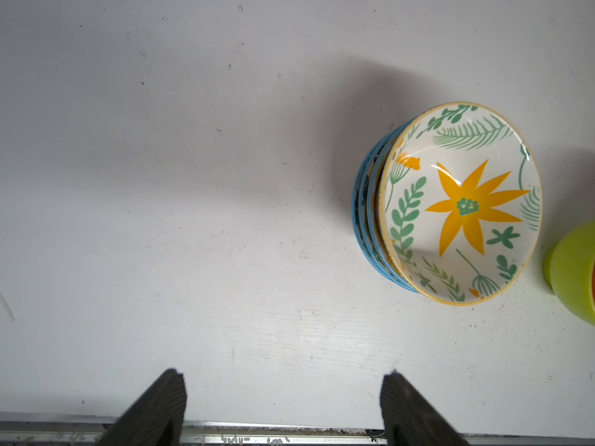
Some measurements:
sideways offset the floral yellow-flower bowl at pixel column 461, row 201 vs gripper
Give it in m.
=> About 0.142m to the right, I think.
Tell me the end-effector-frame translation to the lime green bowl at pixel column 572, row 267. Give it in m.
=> You'd move 0.278m to the right, 0.057m down and 0.153m forward.
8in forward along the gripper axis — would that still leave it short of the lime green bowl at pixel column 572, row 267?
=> No.
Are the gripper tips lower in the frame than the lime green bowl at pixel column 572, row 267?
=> Yes.
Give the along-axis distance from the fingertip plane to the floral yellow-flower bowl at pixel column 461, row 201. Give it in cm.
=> Around 14.0cm forward.
